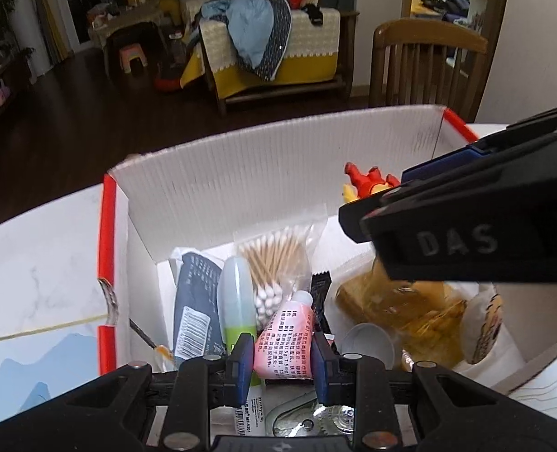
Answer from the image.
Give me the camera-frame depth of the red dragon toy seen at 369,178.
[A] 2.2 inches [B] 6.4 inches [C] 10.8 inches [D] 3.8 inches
[B] 6.4 inches
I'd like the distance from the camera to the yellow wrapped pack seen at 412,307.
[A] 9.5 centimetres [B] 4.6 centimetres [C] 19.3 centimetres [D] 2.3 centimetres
[C] 19.3 centimetres
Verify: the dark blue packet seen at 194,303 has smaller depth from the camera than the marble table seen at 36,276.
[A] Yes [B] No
[A] Yes
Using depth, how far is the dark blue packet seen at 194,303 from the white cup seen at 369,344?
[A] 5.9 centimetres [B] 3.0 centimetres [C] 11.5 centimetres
[C] 11.5 centimetres
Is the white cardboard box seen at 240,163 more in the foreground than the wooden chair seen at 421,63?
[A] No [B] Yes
[B] Yes
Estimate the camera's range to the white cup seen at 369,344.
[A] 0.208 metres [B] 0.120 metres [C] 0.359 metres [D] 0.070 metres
[A] 0.208 metres
